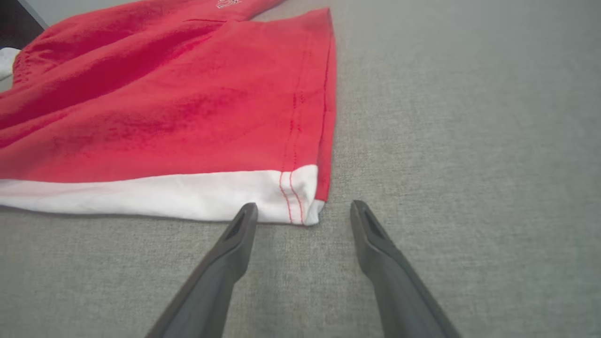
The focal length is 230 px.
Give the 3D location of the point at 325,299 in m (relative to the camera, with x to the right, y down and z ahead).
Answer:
(0.010, 0.042, 0.089)

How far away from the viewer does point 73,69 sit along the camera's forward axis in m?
0.161

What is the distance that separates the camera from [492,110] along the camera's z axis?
4.54 inches

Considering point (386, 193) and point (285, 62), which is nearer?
point (386, 193)

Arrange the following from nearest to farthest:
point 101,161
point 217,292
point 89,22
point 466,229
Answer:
1. point 217,292
2. point 466,229
3. point 101,161
4. point 89,22

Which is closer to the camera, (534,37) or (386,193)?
(386,193)

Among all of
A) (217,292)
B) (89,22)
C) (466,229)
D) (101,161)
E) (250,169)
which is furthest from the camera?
(89,22)

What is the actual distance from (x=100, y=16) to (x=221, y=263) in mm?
267

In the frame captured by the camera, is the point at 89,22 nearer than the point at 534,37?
No

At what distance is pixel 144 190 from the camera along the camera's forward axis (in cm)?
12.4

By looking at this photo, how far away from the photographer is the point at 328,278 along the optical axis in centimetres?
9.2

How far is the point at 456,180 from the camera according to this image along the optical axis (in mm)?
100

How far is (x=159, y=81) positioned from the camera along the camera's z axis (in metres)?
0.157

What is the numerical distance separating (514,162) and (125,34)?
0.301 metres

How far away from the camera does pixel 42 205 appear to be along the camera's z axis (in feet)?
0.436

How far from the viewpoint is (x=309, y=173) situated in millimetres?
110

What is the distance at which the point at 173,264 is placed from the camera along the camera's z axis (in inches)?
4.31

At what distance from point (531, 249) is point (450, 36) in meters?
0.150

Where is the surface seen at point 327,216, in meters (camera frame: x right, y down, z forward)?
(0.013, 0.012, 0.105)

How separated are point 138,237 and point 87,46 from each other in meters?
0.197

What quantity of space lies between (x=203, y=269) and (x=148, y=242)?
6.7 cm

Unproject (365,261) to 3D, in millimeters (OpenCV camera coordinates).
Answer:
(23, 26, 82)

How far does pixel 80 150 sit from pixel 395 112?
19.1 cm
